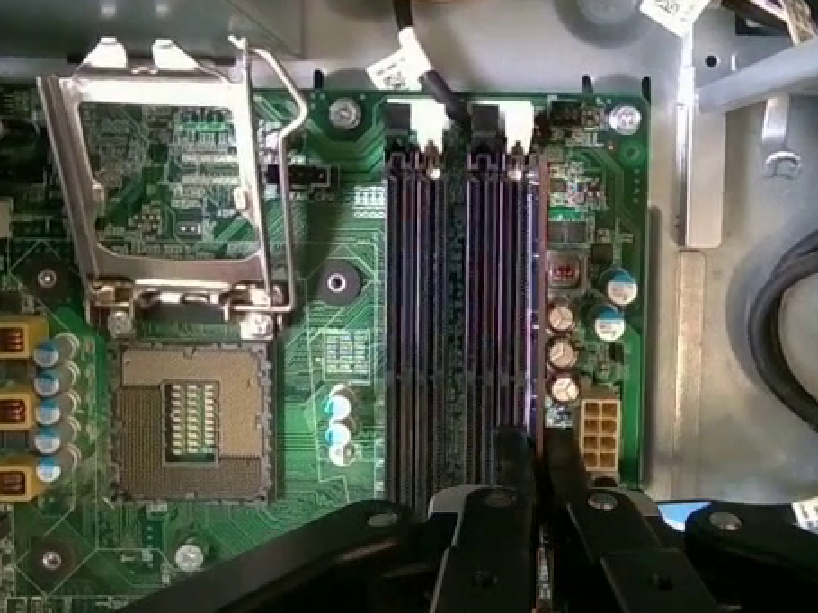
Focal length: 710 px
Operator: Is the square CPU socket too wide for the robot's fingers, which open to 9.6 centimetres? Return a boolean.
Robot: false
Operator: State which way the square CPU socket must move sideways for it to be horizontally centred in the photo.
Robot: right
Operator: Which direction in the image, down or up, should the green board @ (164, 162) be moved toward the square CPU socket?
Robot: down
